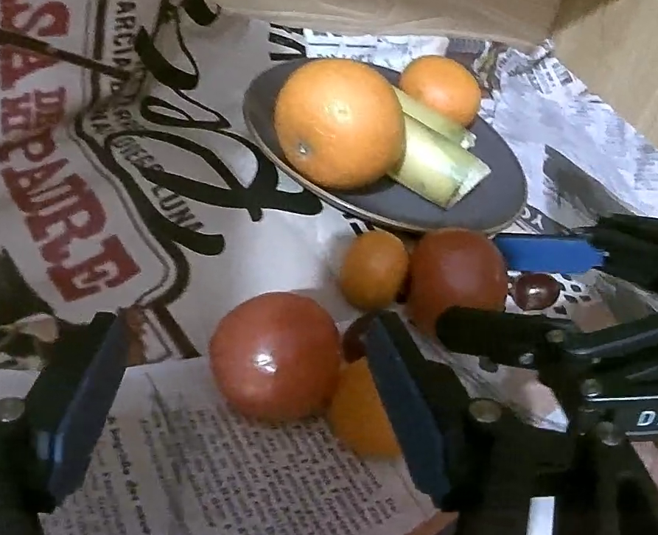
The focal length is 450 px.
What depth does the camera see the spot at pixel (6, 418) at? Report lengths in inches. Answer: 2.6
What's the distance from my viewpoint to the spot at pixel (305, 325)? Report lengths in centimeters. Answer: 14.9
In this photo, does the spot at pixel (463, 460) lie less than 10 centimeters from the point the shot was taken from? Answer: yes
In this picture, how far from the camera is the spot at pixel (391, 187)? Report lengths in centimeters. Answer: 26.2
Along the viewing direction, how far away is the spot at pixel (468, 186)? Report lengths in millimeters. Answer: 237
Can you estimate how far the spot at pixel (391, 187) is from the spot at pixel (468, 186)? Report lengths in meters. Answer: 0.047
